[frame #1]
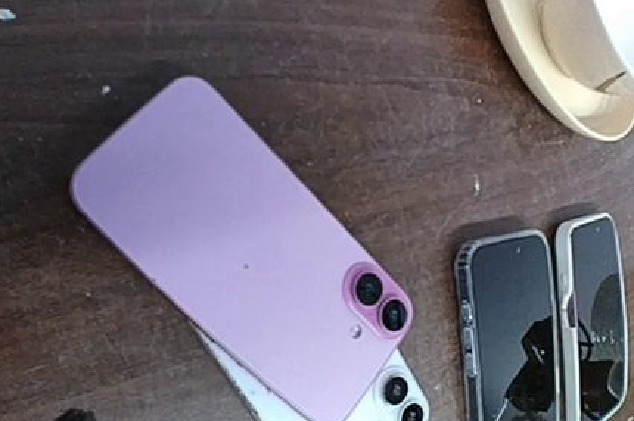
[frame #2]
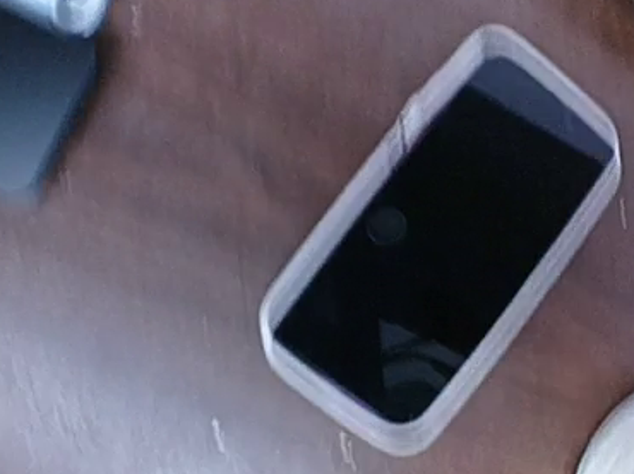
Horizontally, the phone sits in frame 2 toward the right.
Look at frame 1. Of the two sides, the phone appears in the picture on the left.
